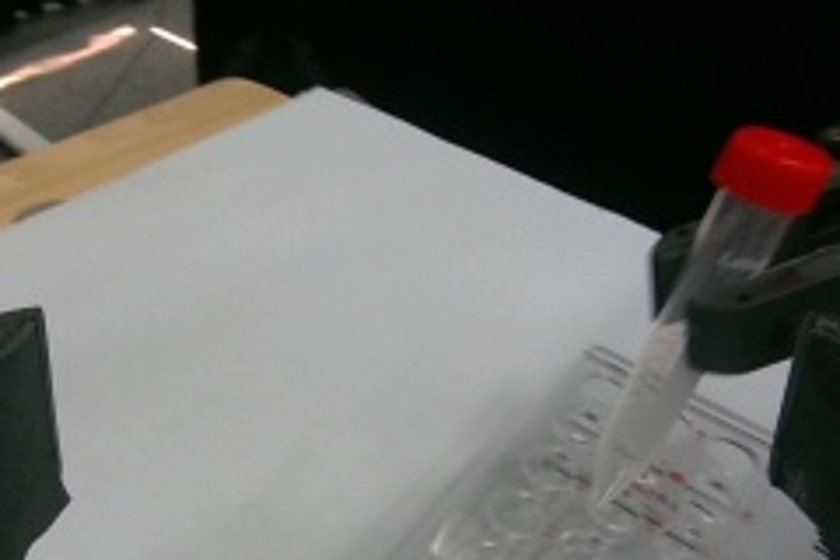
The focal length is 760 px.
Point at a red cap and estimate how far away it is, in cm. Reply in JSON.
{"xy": [771, 166], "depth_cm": 15.8}
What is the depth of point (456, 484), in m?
0.335
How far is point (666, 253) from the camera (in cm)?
19.3
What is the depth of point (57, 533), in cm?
30.1
